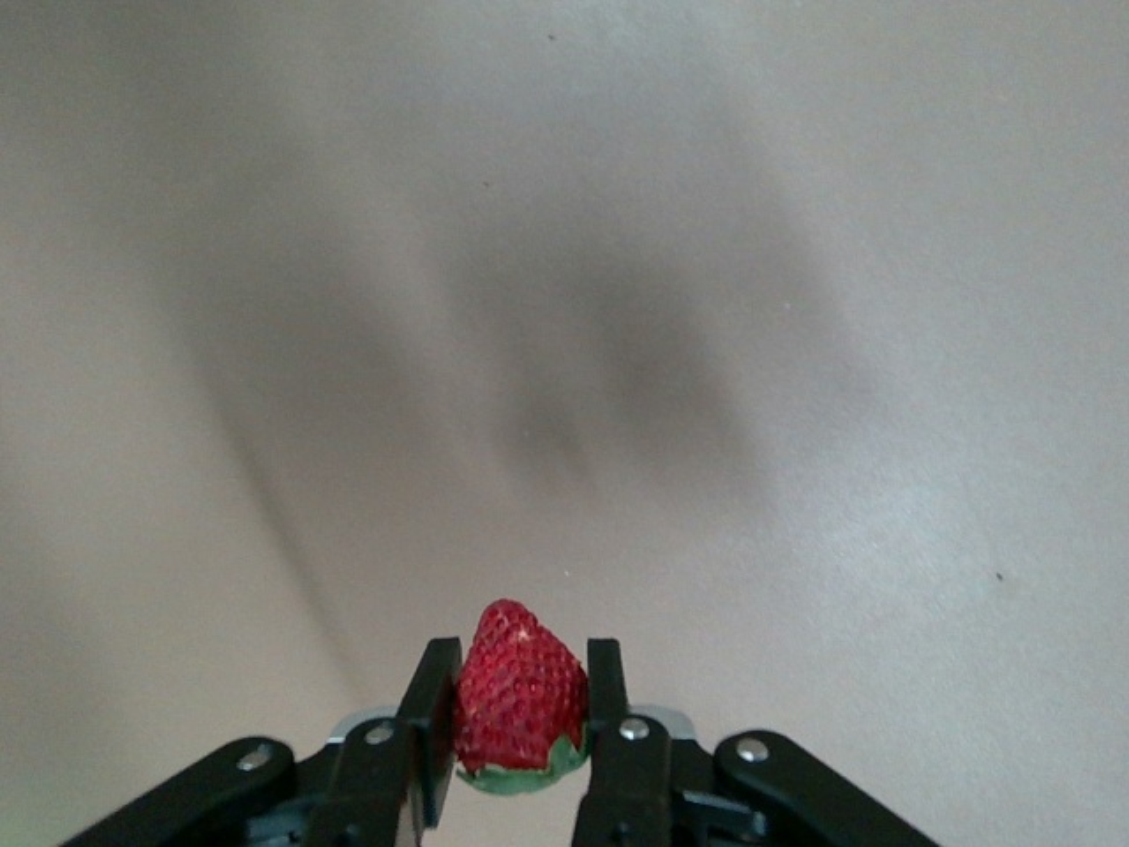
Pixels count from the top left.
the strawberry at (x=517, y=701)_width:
2.7 centimeters
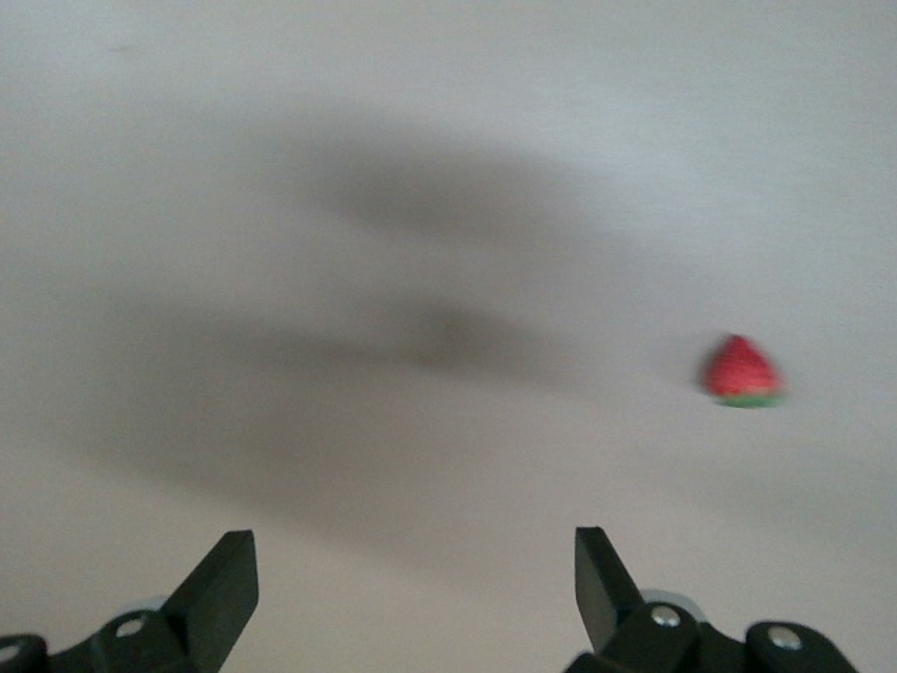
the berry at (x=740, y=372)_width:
4.1 centimeters
